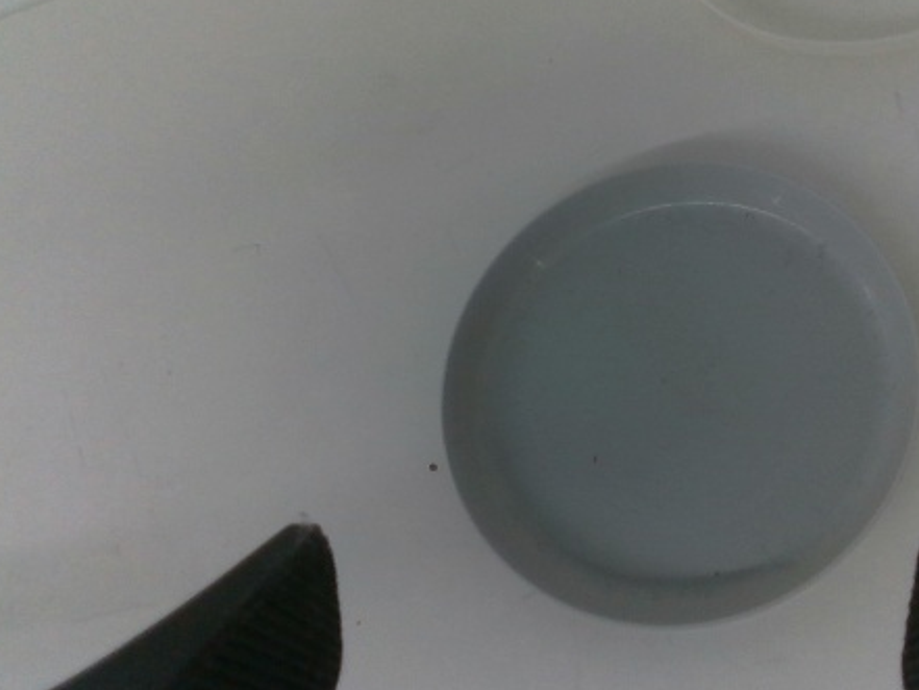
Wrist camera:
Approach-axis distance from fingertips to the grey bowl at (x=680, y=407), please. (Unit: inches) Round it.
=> approx. 10 in
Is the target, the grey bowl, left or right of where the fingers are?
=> right
